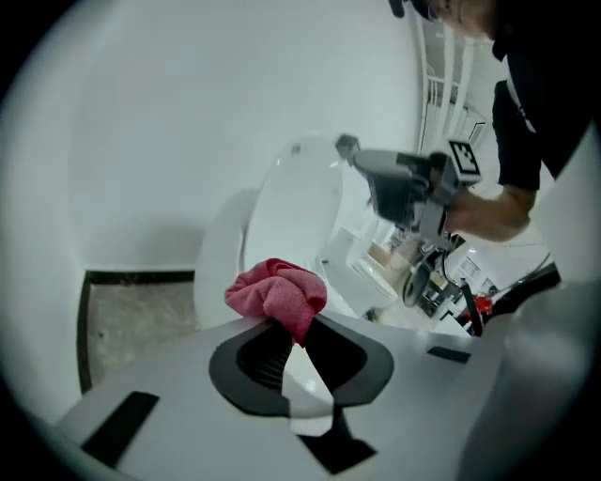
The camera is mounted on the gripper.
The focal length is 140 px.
**Question:** Give me the depth of the cloth located at (276, 290). Tell me briefly.
**Answer:** Looks like 0.095 metres.

**Question:** Check: the surface at (198, 198) nearer than 0.9 metres to camera? Yes or no?
**Answer:** Yes.

**Question:** Estimate how far the surface at (238, 144) lies from the cloth located at (276, 290) in the physical scene. Tell me briefly.
**Answer:** ~0.573 metres

**Question:** How far from the surface at (267, 208) is the surface at (335, 115)? Tell me briefly.
**Answer:** Approximately 0.723 metres.

**Question:** Camera distance of the surface at (267, 208)? Tell me briefly.
**Answer:** 0.303 metres or so.

**Question:** Checking: how far is the surface at (223, 138) from my camera right now? Answer in a sentence.
**Answer:** The camera is 0.401 metres from the surface at (223, 138).

**Question:** Tell me the distance from the camera to the surface at (335, 115). Tell me briefly.
**Answer:** Looks like 0.596 metres.

**Question:** Estimate the distance that separates the surface at (252, 113) and the surface at (223, 138). Tell me briefly.
**Answer:** approx 0.141 metres

